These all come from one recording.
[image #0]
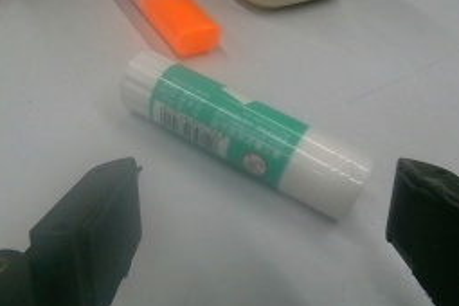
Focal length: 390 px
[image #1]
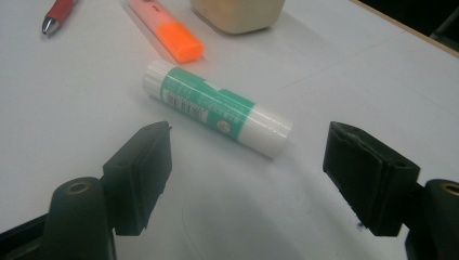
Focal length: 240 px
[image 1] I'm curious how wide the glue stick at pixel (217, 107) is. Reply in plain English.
About 24 millimeters.
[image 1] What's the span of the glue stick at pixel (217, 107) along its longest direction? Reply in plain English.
It measures roughly 96 millimeters.
